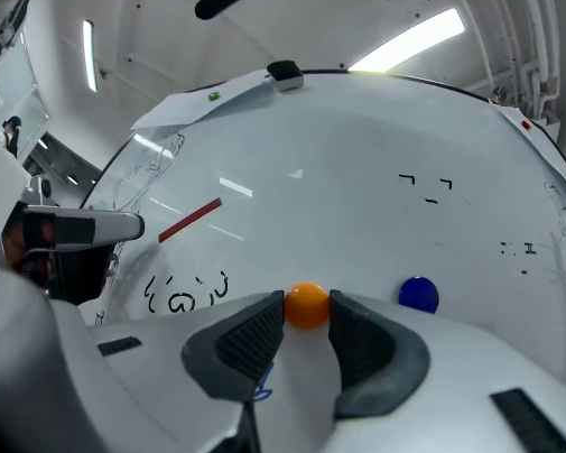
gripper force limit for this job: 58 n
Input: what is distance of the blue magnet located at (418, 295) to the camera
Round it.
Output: 9 cm
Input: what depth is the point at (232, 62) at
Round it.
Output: 170 cm
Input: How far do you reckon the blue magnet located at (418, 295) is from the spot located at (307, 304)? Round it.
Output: 8 cm
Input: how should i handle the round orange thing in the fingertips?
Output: keep a steady, gentle grip on it so the smooth round surface doesn't slip out.
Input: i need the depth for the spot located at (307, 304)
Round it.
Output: 11 cm
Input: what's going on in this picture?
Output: a gripper is holding a small round orange object in front of a whiteboard with marker doodles, a blue disc and a red stick-like piece on it, with another robot gripper off to the left.
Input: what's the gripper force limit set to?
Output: the gripper force limit is 58 n.
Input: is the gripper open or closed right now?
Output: closed around something
